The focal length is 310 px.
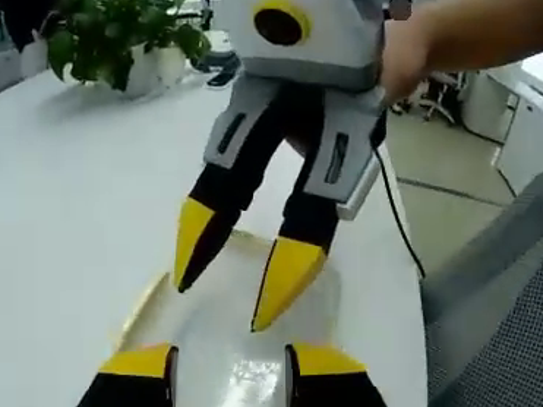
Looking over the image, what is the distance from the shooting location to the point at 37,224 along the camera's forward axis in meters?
0.289

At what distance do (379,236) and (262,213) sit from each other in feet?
0.451

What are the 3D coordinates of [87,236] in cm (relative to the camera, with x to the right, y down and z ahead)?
(-19.6, 3.6, 28.8)

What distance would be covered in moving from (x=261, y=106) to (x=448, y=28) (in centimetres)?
17.8

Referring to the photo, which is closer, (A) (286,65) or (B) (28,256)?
(A) (286,65)

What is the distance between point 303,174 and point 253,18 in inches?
3.10

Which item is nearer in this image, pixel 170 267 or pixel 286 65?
pixel 286 65

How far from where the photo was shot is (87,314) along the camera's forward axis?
0.715 feet

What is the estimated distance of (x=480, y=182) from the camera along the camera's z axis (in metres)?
2.152

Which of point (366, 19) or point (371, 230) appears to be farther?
point (371, 230)

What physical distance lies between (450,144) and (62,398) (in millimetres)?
3220

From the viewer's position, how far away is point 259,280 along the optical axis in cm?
27.5

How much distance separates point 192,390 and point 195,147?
355 mm

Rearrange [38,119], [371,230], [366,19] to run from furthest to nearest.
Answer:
[38,119] > [371,230] > [366,19]

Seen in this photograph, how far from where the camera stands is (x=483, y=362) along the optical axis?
7.53 inches

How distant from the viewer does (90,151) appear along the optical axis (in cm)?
42.7

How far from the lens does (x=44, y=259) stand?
0.252 m

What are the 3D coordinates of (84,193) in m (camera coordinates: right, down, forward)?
(-0.237, -0.012, 0.343)

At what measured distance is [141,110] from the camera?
565mm

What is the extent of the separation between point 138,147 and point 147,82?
0.842 feet

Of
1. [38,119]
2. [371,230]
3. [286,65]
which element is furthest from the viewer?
[38,119]

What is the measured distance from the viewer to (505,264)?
217mm

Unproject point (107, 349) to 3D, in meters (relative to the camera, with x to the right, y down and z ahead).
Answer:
(-0.125, 0.114, 0.197)
